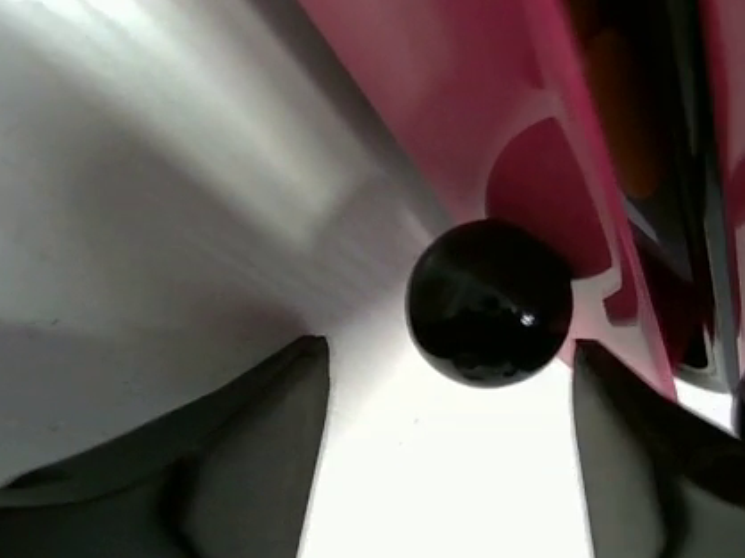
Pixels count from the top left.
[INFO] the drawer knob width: 0.029m
